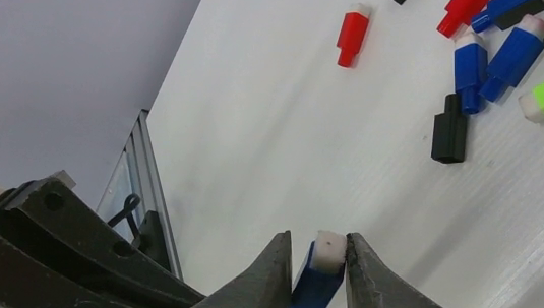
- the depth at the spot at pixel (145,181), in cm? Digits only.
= 59.0
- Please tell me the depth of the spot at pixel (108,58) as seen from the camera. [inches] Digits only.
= 25.2
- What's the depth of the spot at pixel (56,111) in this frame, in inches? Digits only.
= 26.1
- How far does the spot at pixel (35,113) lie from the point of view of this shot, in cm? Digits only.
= 65.4
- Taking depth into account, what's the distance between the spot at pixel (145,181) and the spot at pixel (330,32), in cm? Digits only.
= 35.4
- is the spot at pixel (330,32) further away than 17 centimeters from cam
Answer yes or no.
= Yes
